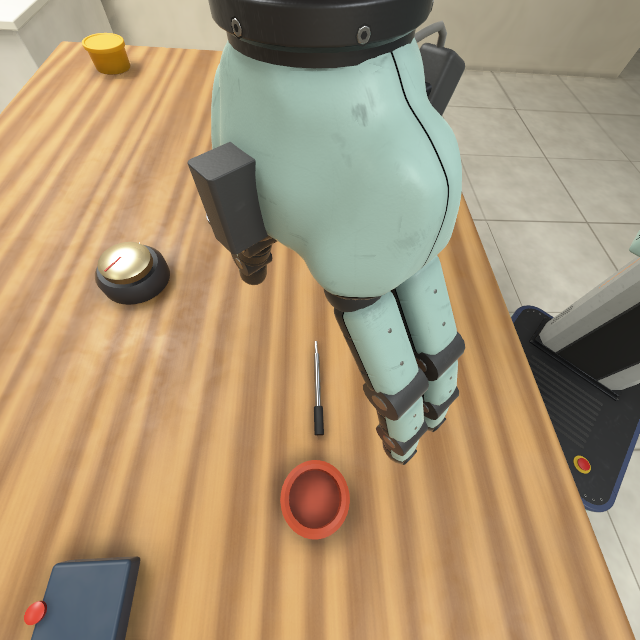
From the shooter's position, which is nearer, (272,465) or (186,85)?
(272,465)

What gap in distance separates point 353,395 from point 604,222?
7.411 ft

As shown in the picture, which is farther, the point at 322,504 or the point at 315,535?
the point at 322,504

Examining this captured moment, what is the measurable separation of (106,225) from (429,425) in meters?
0.611

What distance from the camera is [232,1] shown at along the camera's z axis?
0.237 feet

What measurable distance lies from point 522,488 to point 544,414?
0.355 ft

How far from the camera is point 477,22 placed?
2496mm

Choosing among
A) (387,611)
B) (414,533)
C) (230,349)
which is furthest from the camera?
(230,349)

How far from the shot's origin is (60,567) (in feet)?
0.998

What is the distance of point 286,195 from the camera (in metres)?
0.100

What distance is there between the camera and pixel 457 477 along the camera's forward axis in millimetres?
392

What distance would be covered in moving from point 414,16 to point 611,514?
1.600 metres

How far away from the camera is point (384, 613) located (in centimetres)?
32.4

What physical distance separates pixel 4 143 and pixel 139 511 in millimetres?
780

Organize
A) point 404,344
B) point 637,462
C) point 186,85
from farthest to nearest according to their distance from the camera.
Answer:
1. point 637,462
2. point 186,85
3. point 404,344

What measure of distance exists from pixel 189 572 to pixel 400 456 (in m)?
0.289

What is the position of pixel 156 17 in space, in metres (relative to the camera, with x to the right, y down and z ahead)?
(-1.221, -2.260, 2.402)

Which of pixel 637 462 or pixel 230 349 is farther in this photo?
pixel 637 462

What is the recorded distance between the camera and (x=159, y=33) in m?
2.483

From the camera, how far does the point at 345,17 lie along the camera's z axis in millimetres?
69

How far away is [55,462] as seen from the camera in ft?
1.222

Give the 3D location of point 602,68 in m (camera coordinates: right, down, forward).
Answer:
(2.457, -2.188, 2.797)

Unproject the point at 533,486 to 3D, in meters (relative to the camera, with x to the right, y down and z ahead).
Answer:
(0.260, 0.203, 0.392)
